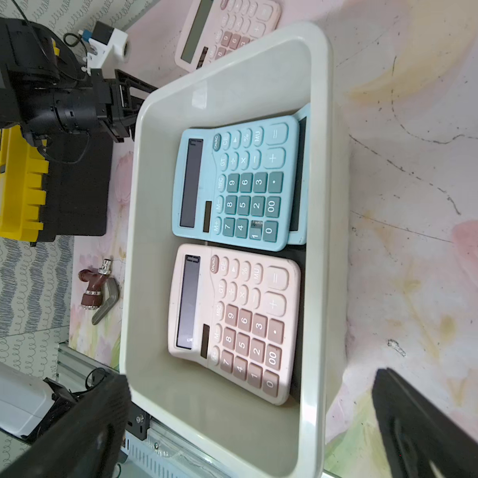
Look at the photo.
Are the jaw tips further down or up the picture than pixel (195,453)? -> In the picture, the jaw tips appear further up.
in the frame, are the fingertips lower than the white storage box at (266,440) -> No.
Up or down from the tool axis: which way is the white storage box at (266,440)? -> You'd move down.
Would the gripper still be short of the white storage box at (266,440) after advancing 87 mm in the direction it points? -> no
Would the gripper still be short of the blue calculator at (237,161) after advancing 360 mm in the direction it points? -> no
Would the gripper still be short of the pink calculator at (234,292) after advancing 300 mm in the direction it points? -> no
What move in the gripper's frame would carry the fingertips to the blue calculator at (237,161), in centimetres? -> In the end effector's own frame, reaching the blue calculator at (237,161) takes a move of 1.4 cm left, 2.5 cm up and 21.9 cm forward.
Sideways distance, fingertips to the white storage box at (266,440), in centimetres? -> Something like 1.3 cm right.
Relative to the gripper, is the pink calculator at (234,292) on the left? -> yes
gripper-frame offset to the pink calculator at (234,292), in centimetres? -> Move the gripper 1.6 cm left, 8.1 cm down and 15.2 cm forward.
